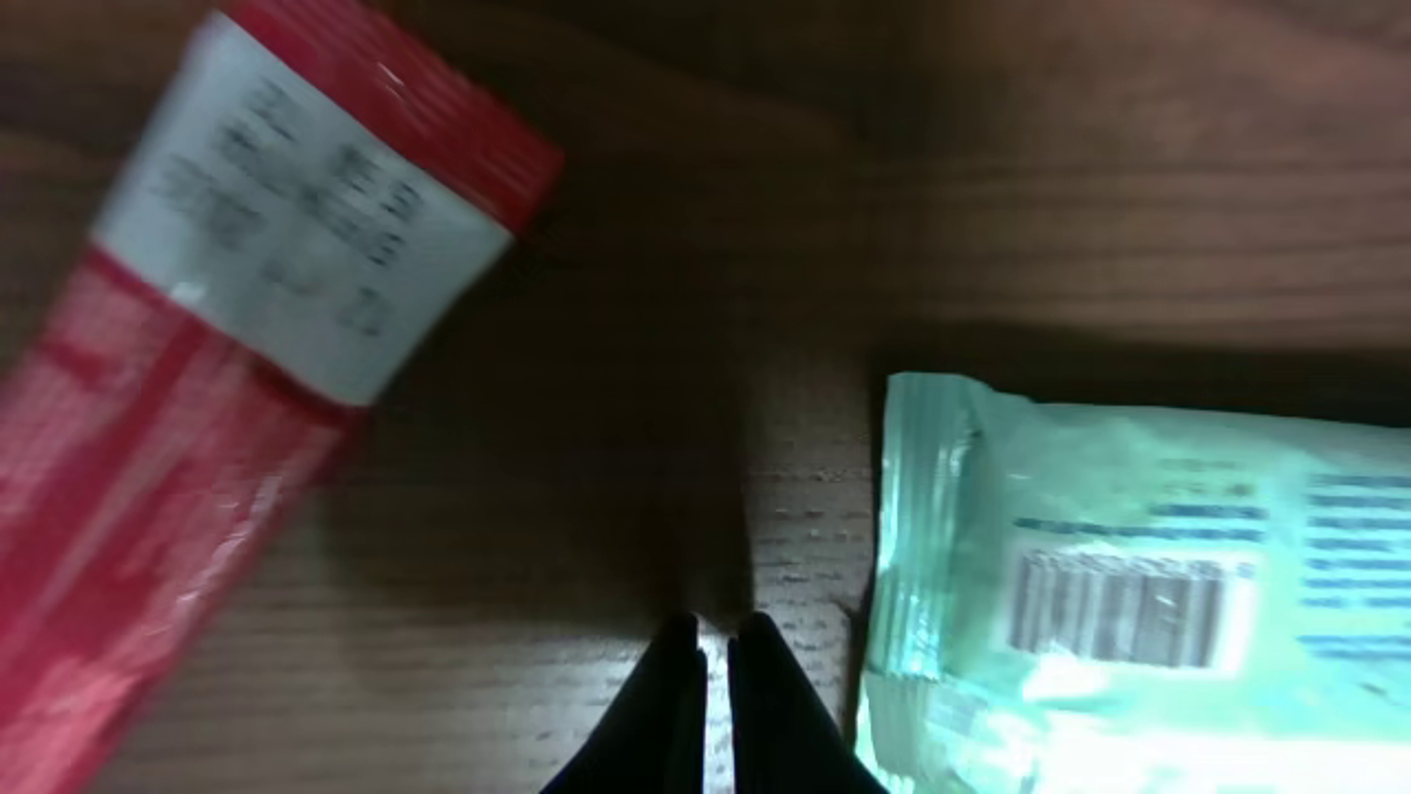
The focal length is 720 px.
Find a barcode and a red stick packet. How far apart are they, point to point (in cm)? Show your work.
Barcode: at (1105, 607), depth ≈ 8.5 cm
Red stick packet: at (336, 179), depth ≈ 6.9 cm
Difference in the image plane ≈ 9.5 cm
Depth difference = 8.5 − 6.9 = 1.6 cm
Total distance = √(difference in the image plane² + depth difference²) = √(9.5² + 1.6²) = 9.6 cm
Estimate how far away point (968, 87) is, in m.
0.08
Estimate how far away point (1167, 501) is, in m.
0.08
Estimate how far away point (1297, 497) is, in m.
0.08
